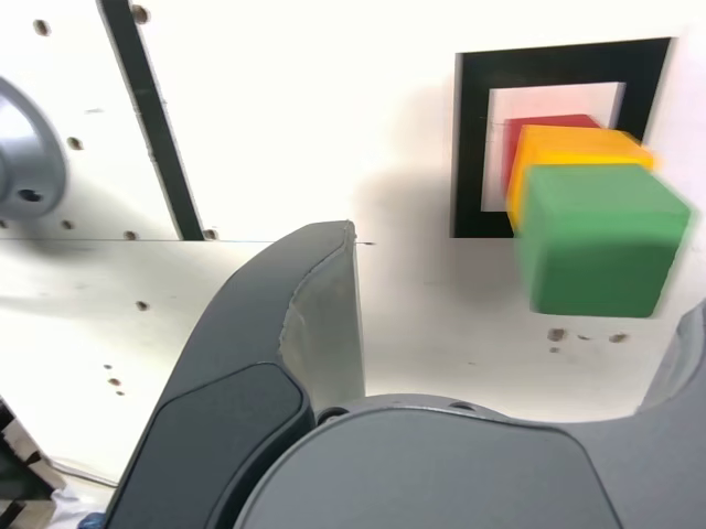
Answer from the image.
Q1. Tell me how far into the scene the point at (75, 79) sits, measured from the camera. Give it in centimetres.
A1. About 25.7 cm.

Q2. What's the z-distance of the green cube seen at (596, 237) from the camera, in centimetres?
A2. About 12.9 cm.

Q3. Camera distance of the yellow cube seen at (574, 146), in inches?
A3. About 6.5 in.

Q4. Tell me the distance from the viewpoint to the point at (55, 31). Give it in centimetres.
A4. About 24.3 cm.

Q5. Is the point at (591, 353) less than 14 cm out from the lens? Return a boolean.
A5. False

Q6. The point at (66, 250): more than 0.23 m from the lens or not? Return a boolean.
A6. True

